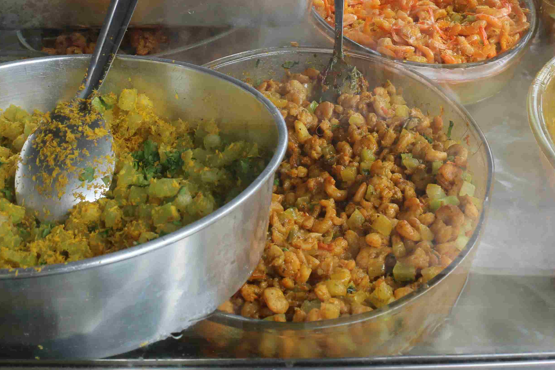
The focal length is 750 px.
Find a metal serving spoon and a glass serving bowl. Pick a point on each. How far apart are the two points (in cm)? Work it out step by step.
Metal serving spoon: at (78, 126), depth ≈ 56.8 cm
Glass serving bowl: at (394, 315), depth ≈ 51.3 cm
Offset across the image ≈ 26.7 cm
Depth offset = 56.8 - 51.3 = 5.5 cm
Straight-line distance = sqrt(offset across the image^2 + depth offset^2) = sqrt(26.7^2 + 5.5^2) = 27.3 cm
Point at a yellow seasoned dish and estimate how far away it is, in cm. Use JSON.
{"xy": [12, 236], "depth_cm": 50.3}
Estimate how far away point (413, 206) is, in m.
0.622
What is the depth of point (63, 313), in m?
0.445
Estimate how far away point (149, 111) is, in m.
0.624
